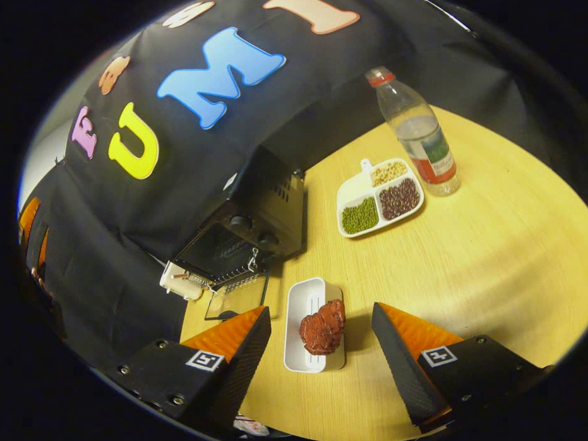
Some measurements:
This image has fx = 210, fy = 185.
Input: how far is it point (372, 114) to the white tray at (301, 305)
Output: Roughly 55.8 centimeters
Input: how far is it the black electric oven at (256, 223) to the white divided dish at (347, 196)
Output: Roughly 18.4 centimeters
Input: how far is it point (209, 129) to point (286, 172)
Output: Roughly 31.9 centimeters
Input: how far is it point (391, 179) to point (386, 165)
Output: Roughly 4.7 centimeters
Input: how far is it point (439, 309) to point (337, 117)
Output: Roughly 55.3 centimeters
